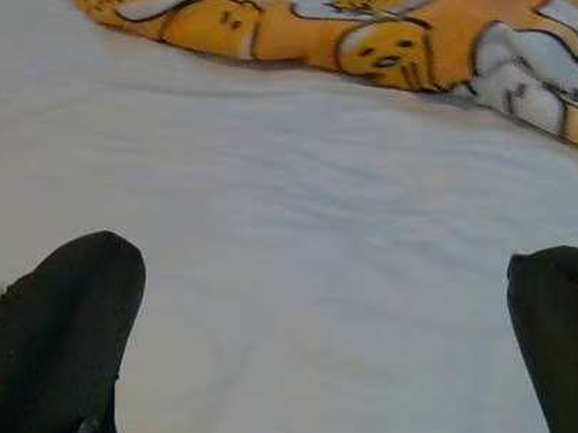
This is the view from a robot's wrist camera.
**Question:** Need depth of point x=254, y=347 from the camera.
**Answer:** approximately 330 mm

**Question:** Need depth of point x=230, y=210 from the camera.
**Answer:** approximately 435 mm

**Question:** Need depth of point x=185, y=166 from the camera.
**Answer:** approximately 488 mm

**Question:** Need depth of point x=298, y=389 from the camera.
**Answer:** approximately 305 mm

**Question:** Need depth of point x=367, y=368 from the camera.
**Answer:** approximately 314 mm

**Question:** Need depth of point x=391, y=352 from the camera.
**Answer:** approximately 321 mm

